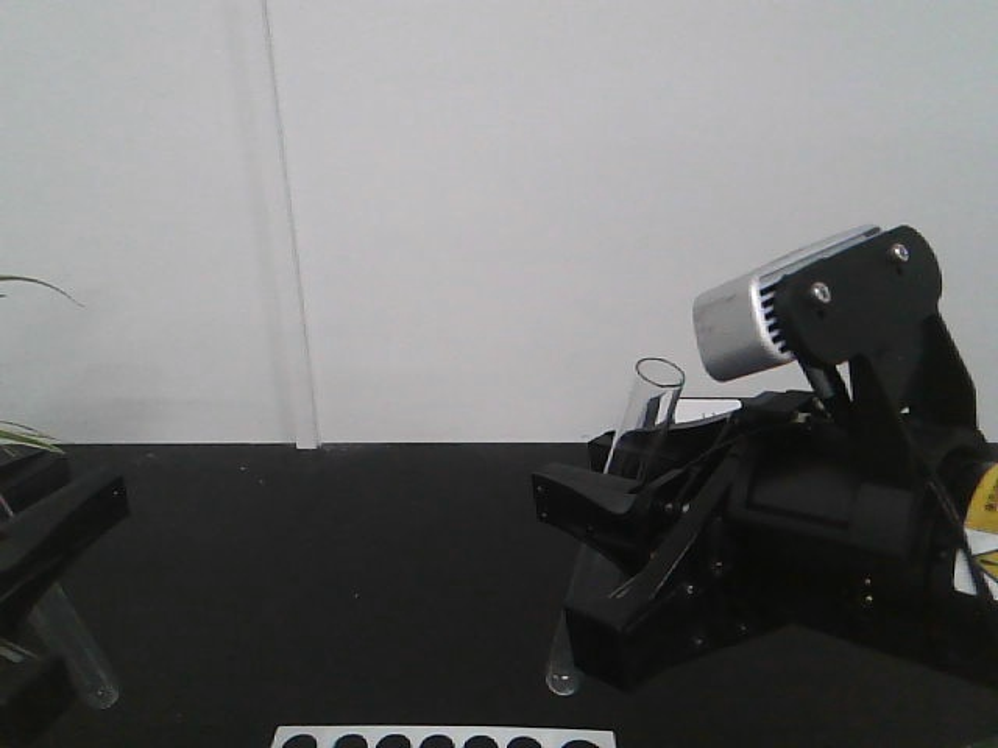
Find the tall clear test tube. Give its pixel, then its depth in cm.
(665, 377), 96.7 cm
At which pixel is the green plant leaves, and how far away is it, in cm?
(13, 435), 55.8 cm
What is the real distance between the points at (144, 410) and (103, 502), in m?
0.763
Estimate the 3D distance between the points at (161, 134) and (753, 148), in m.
0.659
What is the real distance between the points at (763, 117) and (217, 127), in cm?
59.9
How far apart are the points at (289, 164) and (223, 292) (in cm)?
18.2
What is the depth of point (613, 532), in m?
0.270
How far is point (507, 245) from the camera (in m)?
0.899
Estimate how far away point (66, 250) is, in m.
0.898
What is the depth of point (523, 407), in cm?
98.5
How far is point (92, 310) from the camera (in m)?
0.937
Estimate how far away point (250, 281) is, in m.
0.916
